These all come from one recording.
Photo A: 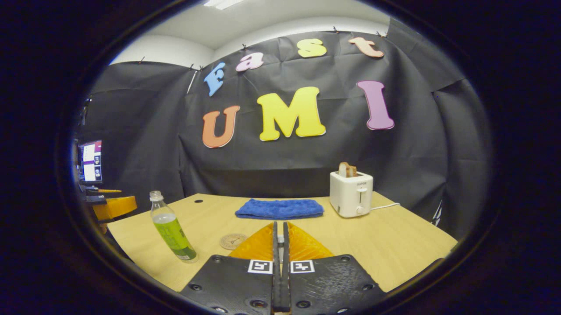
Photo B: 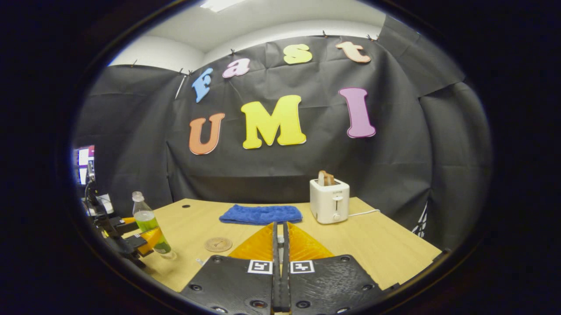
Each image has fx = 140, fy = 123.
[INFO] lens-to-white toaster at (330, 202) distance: 43.9 centimetres
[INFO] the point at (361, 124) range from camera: 53.4 centimetres
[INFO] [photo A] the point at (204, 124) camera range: 88.2 centimetres
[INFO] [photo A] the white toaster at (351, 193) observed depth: 40.5 centimetres
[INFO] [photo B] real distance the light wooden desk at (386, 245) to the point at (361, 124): 54.6 centimetres
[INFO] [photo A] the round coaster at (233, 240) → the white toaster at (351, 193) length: 38.7 centimetres
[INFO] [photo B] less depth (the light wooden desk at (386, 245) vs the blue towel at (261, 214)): the light wooden desk
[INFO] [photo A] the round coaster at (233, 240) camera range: 35.4 centimetres
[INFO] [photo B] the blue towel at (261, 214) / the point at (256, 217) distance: 3.3 centimetres
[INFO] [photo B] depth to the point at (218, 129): 80.6 centimetres
